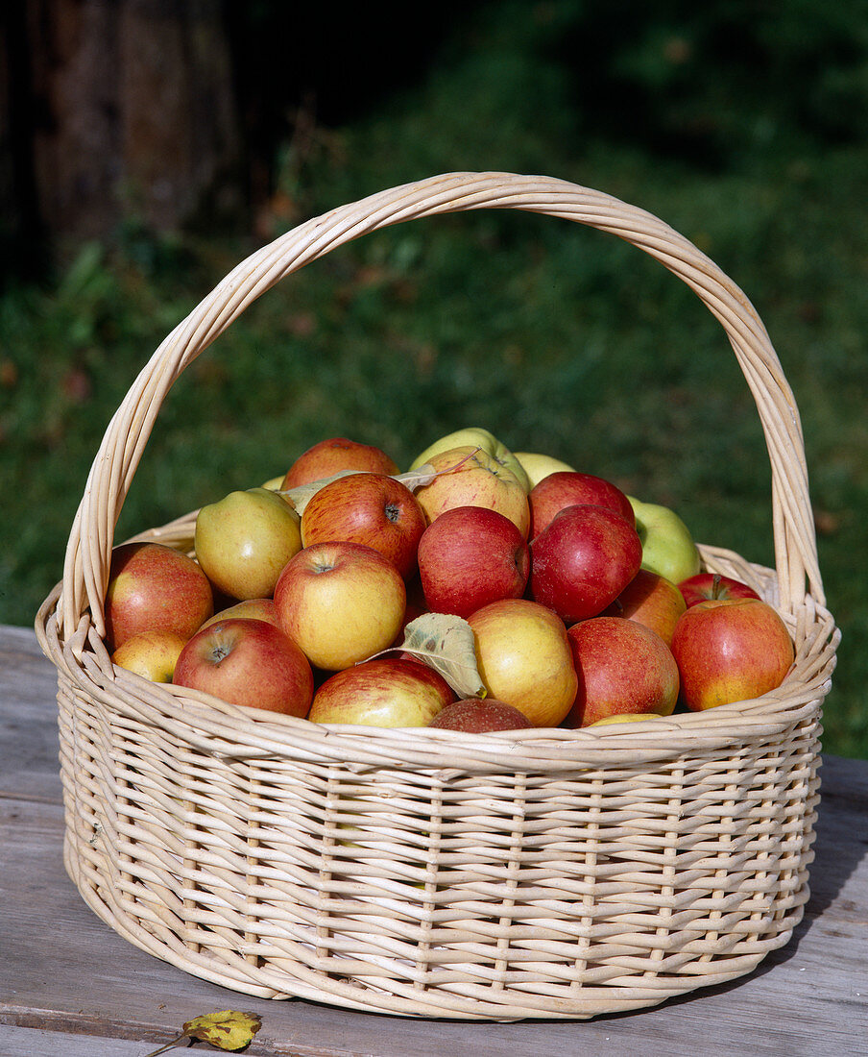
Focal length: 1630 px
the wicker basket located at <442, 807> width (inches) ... 17.0
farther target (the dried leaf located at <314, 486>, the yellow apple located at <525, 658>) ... dried leaf
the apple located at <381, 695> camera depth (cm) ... 87.5
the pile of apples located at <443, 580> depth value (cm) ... 96.1
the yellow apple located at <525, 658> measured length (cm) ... 7.7
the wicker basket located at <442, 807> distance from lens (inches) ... 31.8
